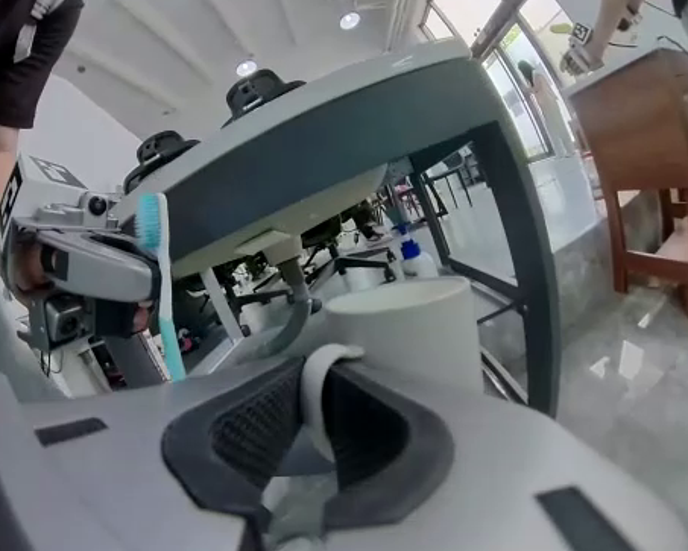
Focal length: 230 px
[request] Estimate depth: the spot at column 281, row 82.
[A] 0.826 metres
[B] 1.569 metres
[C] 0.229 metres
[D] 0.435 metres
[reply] [A]
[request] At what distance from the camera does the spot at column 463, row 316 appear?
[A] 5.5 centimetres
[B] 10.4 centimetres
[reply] [B]
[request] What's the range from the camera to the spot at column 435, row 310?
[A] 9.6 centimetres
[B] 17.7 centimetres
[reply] [A]
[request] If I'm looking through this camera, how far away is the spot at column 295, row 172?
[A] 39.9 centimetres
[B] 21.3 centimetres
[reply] [B]
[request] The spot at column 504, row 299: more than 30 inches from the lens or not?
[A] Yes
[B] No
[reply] [B]
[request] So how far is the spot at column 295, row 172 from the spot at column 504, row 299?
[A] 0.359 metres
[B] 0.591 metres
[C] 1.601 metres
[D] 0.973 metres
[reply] [A]
